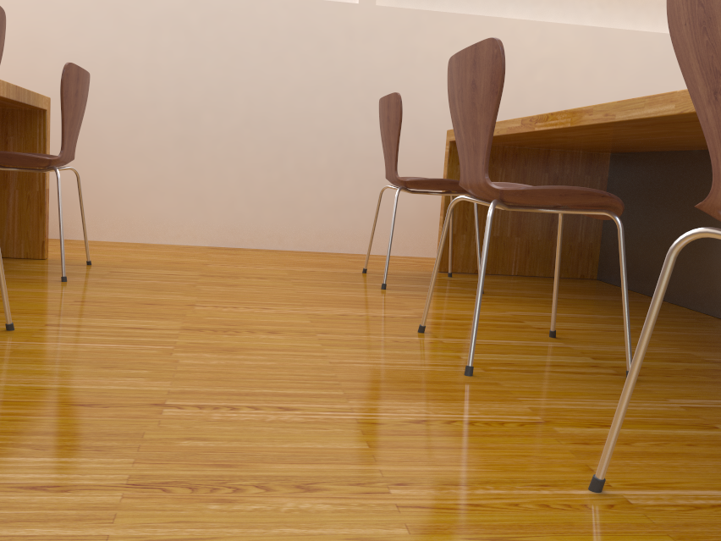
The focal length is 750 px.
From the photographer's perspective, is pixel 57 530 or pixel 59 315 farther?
pixel 59 315

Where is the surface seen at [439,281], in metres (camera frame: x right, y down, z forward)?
(0.31, 0.04, 2.96)

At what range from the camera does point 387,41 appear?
3.65m

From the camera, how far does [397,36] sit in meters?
3.66

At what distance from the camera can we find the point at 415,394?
1.40 metres

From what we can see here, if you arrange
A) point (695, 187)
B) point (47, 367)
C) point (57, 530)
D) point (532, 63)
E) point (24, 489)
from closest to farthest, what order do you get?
point (57, 530), point (24, 489), point (47, 367), point (695, 187), point (532, 63)

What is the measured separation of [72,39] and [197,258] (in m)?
1.23

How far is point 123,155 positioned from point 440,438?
279 cm

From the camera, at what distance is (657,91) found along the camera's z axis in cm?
391

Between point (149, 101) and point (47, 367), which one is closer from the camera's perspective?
point (47, 367)

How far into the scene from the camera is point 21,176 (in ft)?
9.02

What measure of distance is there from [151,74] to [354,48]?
38.2 inches

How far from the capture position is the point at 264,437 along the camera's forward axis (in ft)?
3.66

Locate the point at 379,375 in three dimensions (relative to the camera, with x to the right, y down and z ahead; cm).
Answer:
(4, 21, 151)

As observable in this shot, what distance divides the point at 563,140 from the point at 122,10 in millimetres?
2121

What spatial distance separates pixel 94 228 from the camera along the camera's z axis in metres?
3.55

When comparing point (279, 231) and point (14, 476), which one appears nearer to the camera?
point (14, 476)

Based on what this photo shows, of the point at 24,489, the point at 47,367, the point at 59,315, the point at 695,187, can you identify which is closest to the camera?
the point at 24,489

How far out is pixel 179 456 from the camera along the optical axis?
102 cm

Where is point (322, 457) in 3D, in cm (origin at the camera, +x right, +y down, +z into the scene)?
(-5, 26, 106)

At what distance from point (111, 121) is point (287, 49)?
0.90m

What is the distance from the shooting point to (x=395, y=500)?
93cm

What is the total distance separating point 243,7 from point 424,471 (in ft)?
9.80
